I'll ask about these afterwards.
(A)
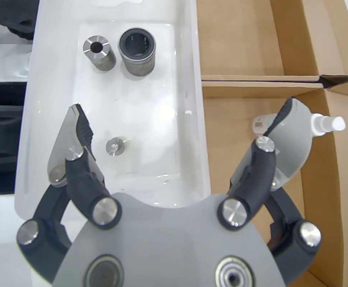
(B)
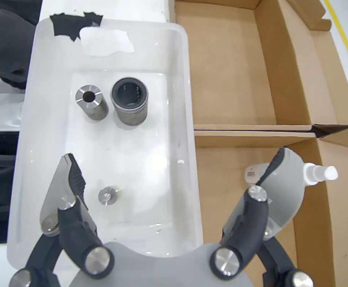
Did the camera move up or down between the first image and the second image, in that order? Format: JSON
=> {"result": "up"}
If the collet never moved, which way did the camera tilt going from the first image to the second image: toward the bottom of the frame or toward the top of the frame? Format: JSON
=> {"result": "toward the top of the frame"}
